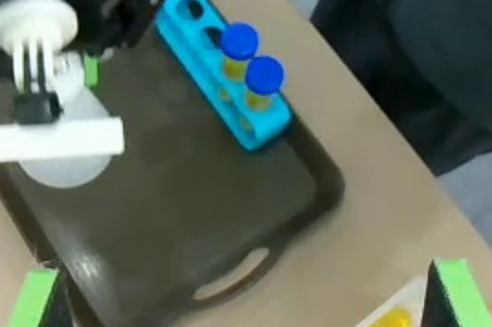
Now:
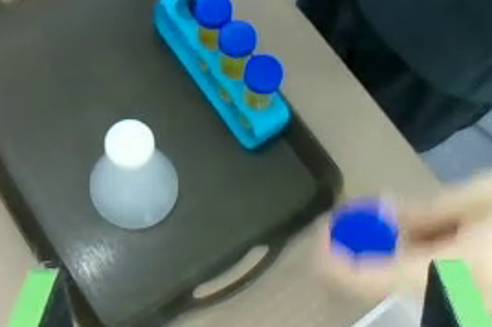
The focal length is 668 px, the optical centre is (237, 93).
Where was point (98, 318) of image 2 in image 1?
[98, 319]
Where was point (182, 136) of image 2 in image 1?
[183, 137]
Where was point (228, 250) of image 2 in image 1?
[229, 252]
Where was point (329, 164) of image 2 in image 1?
[329, 165]
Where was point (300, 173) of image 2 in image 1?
[301, 174]
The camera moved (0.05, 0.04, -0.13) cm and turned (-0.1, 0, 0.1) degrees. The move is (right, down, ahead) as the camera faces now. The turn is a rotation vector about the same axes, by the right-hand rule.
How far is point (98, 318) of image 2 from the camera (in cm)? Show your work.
Match in image 1: (98, 319)
Lens distortion: too large to triangulate
Estimated depth ≈ 58.3 cm
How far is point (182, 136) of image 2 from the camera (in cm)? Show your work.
Match in image 1: (183, 137)
Lens distortion: small
Corrected for the turn = (183, 137) rotated by (0.1, 0, -0.1) degrees = (183, 136)
Disparity in x = 183 - 182 = 1 px, too small to triangulate
Estimated depth ≈ 66.1 cm
